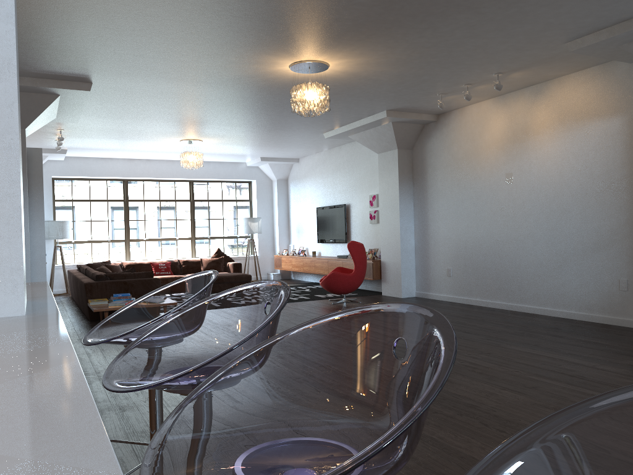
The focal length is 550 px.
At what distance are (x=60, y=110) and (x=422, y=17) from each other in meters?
5.07

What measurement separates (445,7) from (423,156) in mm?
4748

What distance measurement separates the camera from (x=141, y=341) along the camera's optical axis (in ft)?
5.17

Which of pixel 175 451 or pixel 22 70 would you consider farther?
pixel 22 70

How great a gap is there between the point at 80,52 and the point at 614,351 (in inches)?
227

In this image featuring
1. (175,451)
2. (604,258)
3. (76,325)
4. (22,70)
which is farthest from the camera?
(76,325)

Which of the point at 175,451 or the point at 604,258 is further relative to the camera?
the point at 604,258

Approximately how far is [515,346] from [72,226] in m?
10.3

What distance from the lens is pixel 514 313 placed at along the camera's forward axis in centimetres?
733

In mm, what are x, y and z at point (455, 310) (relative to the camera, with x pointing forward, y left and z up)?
(7713, -1953, -1031)

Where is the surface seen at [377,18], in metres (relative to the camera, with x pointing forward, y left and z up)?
(4.76, -0.53, 1.90)

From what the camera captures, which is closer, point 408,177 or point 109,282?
point 109,282

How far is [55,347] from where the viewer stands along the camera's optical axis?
1486mm

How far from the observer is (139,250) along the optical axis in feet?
42.8

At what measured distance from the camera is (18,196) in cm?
215

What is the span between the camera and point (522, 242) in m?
7.40

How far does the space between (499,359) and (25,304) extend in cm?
389

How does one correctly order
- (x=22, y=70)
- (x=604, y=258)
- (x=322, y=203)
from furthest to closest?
(x=322, y=203) → (x=604, y=258) → (x=22, y=70)

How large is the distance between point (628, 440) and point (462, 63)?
6104 mm

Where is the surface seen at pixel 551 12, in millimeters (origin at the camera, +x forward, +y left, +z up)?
(4720, -2020, 1940)

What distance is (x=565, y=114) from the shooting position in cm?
674

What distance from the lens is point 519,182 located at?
24.3 feet

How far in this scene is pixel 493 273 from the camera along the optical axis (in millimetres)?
7880
